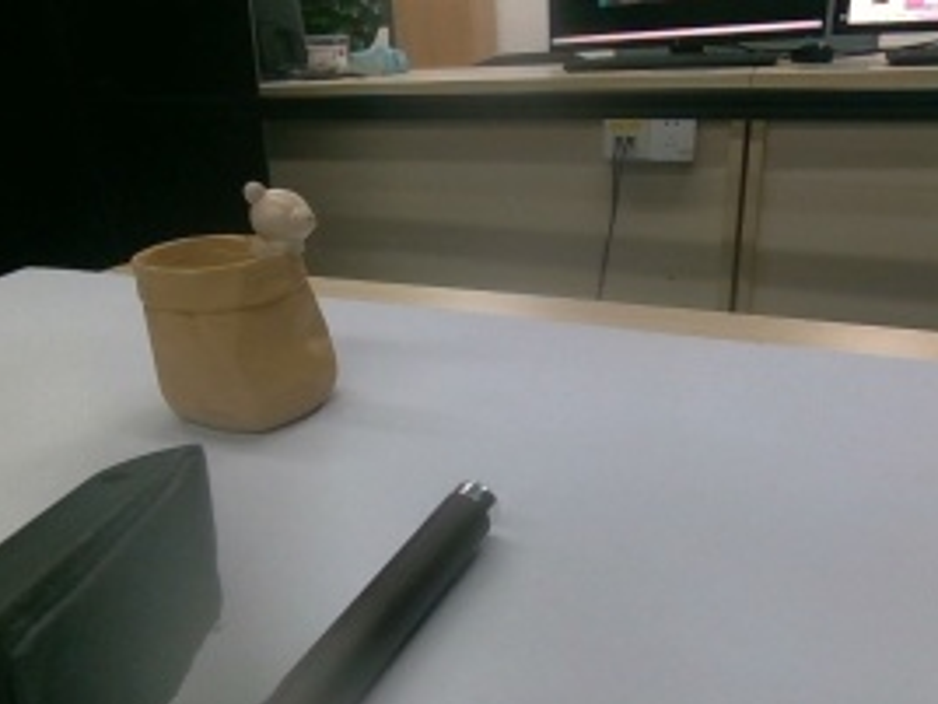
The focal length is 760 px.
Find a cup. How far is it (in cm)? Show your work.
Pixel: (232, 330)
Edges: (149, 331), (313, 295)
Span in pixels = sqrt((313 - 149)^2 + (331 - 295)^2) = 168 px
Real span ≈ 7.4 cm
Depth = focal length * real span / span in pixels = 760 * 7.4 / 168 = 33.5 cm
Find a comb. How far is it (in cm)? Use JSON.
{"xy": [348, 674], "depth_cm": 20.3}
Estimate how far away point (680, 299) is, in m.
1.565
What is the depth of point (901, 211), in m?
1.344
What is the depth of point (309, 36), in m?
2.119
